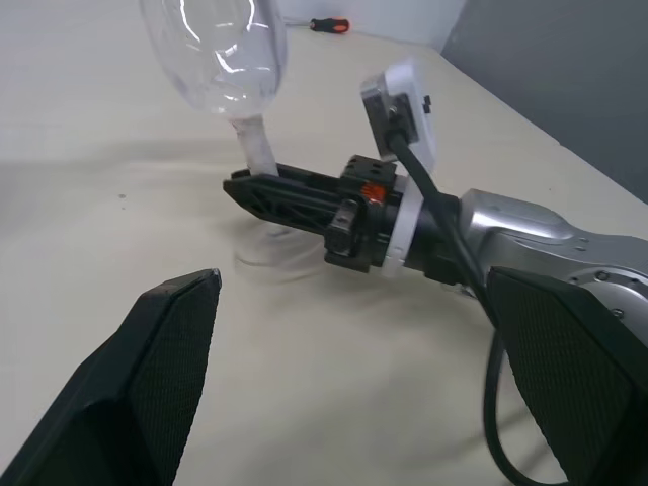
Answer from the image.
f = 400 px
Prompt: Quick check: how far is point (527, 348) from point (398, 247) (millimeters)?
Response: 131

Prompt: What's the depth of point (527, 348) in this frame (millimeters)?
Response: 85

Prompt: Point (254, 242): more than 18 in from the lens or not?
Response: no

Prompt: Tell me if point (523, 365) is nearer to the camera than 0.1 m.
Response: yes

